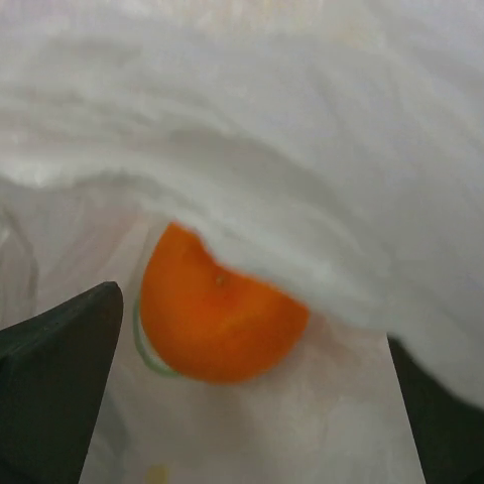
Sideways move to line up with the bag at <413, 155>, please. Right 7.9 centimeters
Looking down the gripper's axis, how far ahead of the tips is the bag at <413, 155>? About 8.9 centimeters
